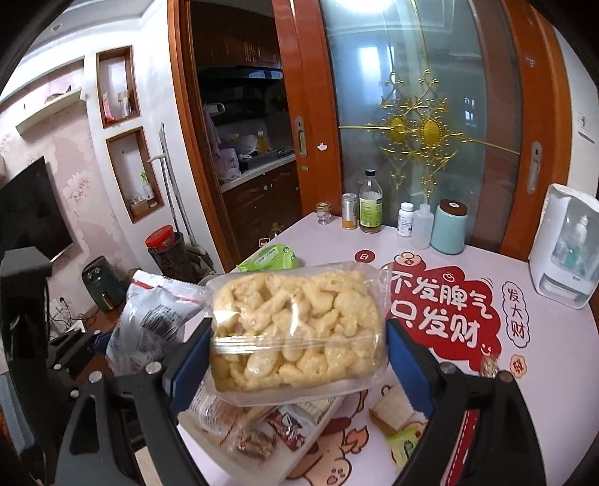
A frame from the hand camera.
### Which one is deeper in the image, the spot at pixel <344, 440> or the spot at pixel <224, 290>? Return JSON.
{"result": "spot at pixel <344, 440>"}

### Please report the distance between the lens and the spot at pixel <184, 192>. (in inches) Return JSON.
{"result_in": 51.6}

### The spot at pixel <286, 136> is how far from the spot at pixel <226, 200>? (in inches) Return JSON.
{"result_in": 45.1}

